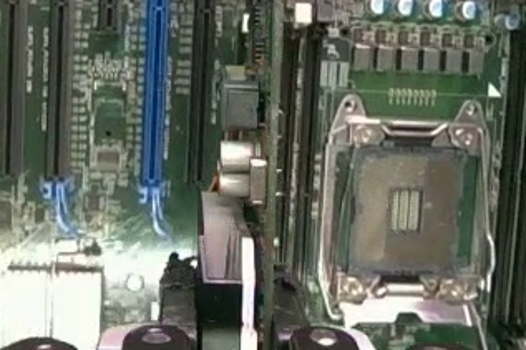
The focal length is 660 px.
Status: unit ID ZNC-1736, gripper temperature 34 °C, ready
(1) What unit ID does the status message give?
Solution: ZNC-1736
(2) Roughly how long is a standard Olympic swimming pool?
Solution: 50 metres
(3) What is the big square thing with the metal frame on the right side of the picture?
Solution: A CPU socket
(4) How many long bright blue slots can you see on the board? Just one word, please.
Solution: One
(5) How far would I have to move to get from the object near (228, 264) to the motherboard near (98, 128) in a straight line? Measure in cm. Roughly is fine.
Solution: 16
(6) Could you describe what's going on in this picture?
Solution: This is a close view of the inside of a computer, with a green circuit board covered in slots and small components. A square metal-framed processor socket is on one side and long expansion slots are on the other. Dark parts, probably belonging to the gripper, poke in along the bottom edge.
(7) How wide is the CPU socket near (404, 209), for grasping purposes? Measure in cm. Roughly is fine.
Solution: 8
